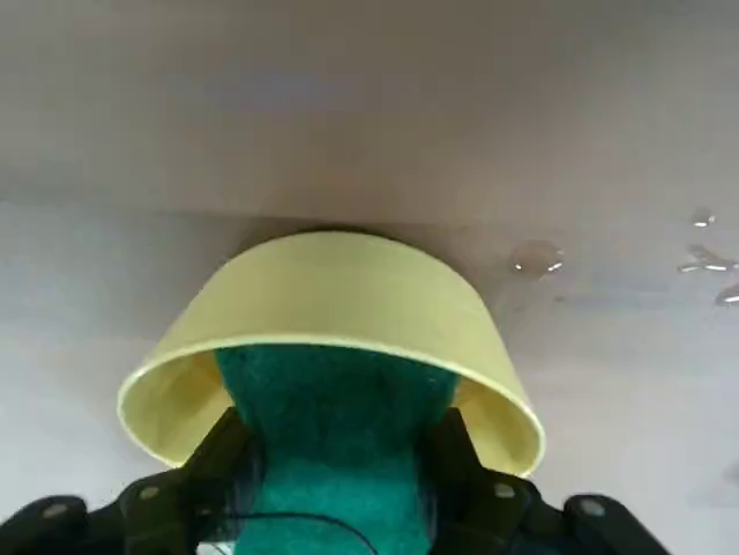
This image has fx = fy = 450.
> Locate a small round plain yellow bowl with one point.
336,305
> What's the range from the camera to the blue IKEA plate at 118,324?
no blue IKEA plate in this image
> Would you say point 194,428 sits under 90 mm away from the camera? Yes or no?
no
